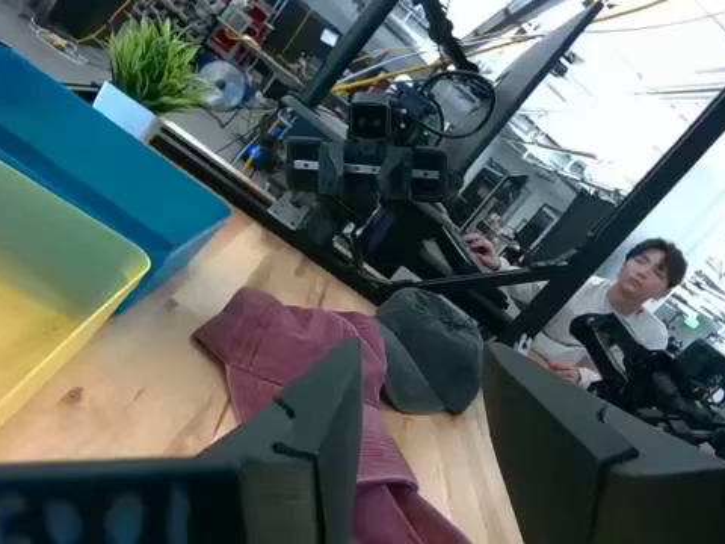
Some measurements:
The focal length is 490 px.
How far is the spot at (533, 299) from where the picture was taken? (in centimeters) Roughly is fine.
Maybe 68 cm.
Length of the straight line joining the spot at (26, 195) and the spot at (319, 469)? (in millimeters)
Around 283 mm.
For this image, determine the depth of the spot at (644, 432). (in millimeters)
About 64 mm from the camera.
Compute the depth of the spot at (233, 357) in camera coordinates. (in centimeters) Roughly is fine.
It's 32 cm away.
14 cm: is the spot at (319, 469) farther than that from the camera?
no
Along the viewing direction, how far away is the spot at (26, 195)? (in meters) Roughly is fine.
Approximately 0.27 m.
